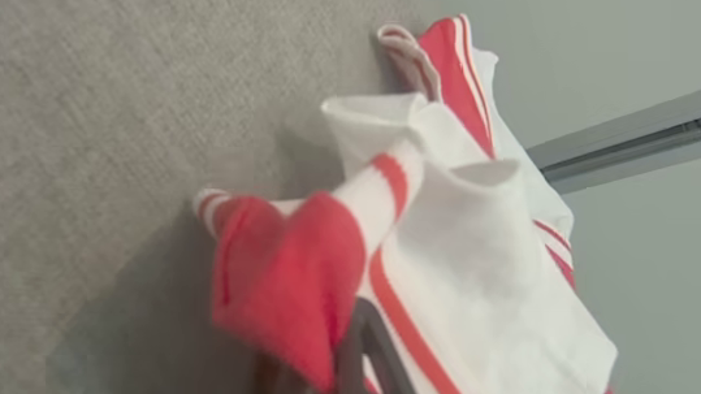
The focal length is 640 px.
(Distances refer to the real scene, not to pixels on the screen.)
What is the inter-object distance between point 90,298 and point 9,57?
0.140ft

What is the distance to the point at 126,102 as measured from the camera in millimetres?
127

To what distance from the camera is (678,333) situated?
734 mm

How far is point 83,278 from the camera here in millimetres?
107

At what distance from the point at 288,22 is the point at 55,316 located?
0.372 feet

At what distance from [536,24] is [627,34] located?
81 millimetres

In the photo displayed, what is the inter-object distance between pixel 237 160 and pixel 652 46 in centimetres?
55.4

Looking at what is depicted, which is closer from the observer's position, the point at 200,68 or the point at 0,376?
the point at 0,376

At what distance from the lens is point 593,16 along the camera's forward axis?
23.47 inches

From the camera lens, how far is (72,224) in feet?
0.357

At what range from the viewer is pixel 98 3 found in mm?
128

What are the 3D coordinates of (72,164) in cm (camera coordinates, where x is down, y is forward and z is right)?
(-0.6, 11.2, -4.9)

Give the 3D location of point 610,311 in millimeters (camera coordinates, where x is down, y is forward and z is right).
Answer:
(136, 747, 306)

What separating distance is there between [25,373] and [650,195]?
2.235 feet

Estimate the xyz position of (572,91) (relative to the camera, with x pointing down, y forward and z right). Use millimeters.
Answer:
(-100, 636, 214)

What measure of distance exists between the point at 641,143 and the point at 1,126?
2.132ft

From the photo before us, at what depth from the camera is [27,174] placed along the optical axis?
0.104 m

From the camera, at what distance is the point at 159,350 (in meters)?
0.116

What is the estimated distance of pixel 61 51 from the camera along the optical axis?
0.117 m
